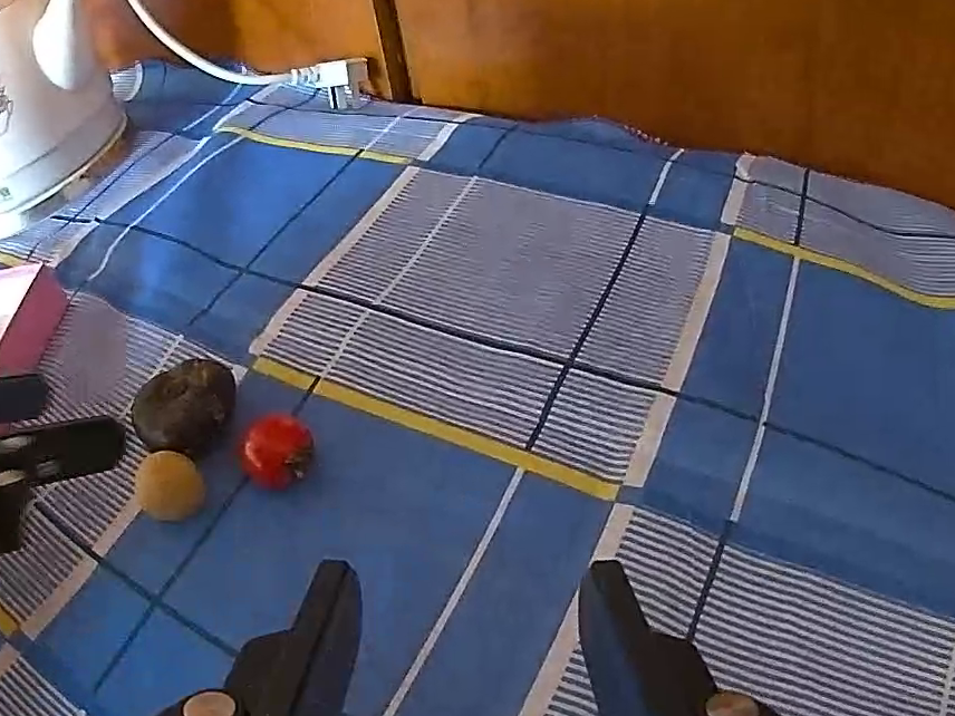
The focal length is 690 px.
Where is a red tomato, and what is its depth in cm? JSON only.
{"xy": [275, 450], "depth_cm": 24.0}
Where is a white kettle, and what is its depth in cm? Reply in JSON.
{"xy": [9, 102], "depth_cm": 34.3}
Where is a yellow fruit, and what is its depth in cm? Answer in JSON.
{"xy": [170, 484], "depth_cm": 23.3}
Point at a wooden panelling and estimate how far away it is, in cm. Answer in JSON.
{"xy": [839, 51], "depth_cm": 29.5}
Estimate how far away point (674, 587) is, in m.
0.208
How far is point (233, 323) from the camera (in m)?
0.308
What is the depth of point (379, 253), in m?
0.327
